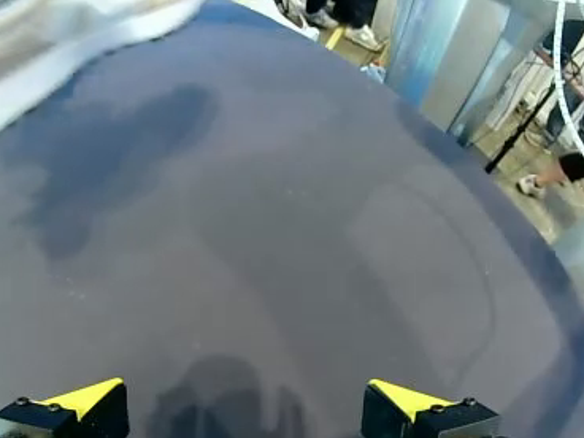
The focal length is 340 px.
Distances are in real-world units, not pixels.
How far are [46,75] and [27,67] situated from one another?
0.019m

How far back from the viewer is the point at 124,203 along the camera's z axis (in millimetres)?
342

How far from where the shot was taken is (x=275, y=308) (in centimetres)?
30.6

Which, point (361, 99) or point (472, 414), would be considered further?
point (361, 99)

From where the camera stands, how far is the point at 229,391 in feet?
0.847

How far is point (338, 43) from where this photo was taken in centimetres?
214.0

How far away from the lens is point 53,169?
0.356 metres

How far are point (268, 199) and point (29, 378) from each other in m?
0.319

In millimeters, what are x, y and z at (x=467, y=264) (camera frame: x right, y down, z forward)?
(216, 49, 369)

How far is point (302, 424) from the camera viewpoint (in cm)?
25.2

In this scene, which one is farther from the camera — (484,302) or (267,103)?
(267,103)

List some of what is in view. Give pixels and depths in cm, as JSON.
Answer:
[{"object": "shoe", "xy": [46, 3], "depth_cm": 14.3}]

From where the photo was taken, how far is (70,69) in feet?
0.651

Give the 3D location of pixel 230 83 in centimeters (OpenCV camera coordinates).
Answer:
(-8.7, -20.9, 47.8)

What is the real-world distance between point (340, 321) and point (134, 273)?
20.7 cm

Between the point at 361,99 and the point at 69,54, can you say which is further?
the point at 361,99

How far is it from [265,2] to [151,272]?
51.99 inches

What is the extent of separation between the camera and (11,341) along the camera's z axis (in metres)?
0.236
